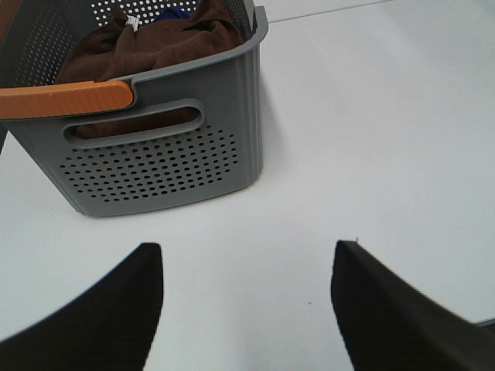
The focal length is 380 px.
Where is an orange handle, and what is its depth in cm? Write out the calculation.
Position in the image: (66, 99)
Edge pixels: (64, 84), (67, 115)
Span in the image = sqrt((67 - 64)^2 + (115 - 84)^2) = 31 px
Physical span ≈ 2.5 cm
Depth = focal length * physical span / span in the image = 380 * 2.5 / 31 = 30.6 cm
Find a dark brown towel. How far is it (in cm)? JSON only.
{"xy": [146, 43], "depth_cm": 49.2}
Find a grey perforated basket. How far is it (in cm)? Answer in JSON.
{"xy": [166, 167], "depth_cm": 38.9}
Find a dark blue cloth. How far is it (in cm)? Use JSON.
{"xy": [174, 14], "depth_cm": 61.6}
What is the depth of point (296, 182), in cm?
46.2
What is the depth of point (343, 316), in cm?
10.9
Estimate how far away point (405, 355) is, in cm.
7.3
